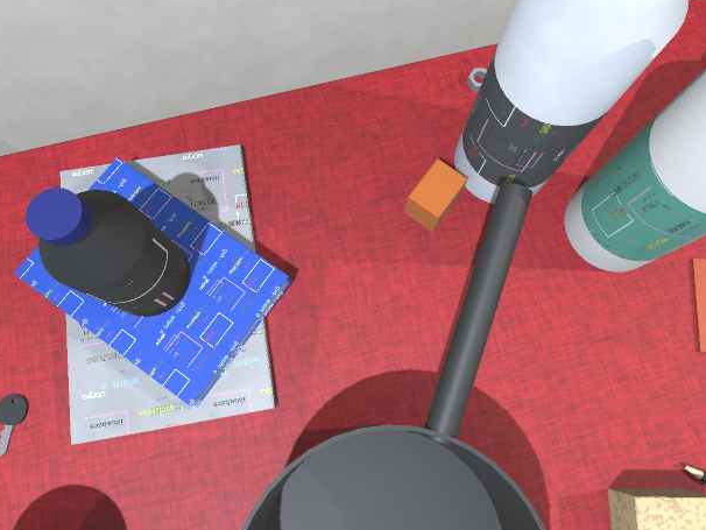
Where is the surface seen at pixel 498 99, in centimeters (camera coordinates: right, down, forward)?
(9.9, -11.3, 39.2)

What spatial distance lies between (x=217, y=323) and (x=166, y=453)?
0.113 meters

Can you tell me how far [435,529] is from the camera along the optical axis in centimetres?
45.8

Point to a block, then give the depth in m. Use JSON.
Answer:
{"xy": [435, 195], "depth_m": 0.482}

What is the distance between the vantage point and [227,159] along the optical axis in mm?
520

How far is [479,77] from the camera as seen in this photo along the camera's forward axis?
1.825 ft

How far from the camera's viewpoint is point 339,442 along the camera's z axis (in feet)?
1.551

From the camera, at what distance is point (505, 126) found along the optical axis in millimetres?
405

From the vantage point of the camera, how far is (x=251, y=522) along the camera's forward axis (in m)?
0.359

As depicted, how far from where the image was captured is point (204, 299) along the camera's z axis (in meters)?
0.469

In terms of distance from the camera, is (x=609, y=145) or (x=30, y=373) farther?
(x=609, y=145)

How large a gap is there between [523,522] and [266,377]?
0.714 feet

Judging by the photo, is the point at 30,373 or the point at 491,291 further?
the point at 30,373

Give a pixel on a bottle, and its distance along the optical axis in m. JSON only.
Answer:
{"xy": [108, 251], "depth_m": 0.347}

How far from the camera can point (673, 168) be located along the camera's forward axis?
1.150 ft

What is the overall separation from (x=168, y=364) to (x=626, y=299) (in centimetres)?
38.8

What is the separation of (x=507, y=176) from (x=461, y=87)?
0.135 meters

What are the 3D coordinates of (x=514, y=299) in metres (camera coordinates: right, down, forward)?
(0.141, 0.030, 0.505)
